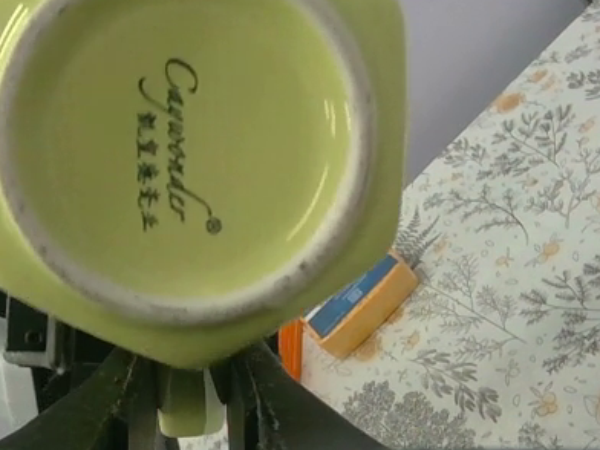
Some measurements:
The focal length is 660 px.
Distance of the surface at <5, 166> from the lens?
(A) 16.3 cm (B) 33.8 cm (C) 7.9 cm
(C) 7.9 cm
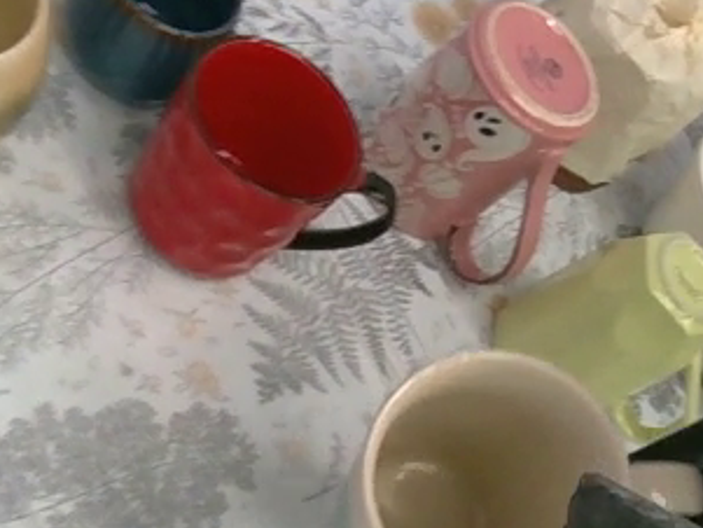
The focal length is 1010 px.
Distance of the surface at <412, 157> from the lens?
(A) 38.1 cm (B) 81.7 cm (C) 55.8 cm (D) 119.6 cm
(C) 55.8 cm
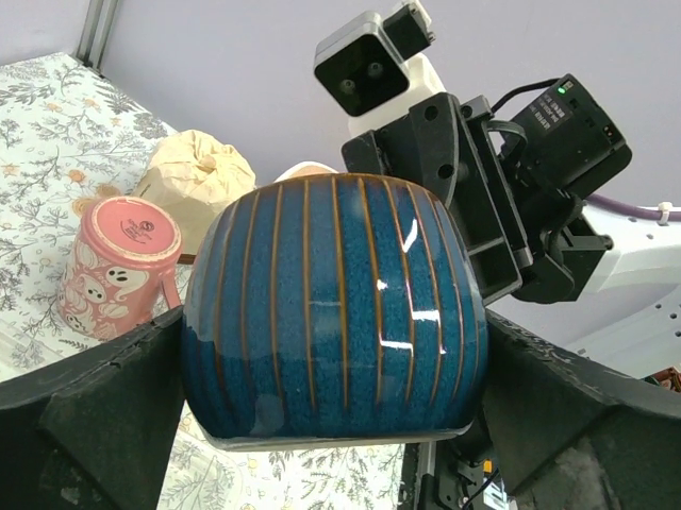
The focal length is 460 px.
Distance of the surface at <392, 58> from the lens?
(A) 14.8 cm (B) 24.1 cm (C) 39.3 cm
(B) 24.1 cm
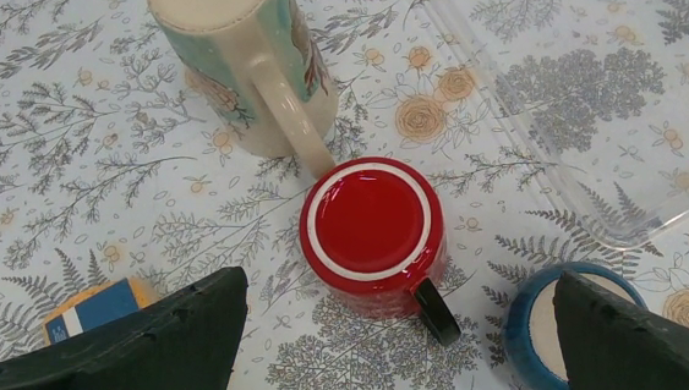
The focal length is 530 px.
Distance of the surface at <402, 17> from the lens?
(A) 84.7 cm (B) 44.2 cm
(B) 44.2 cm
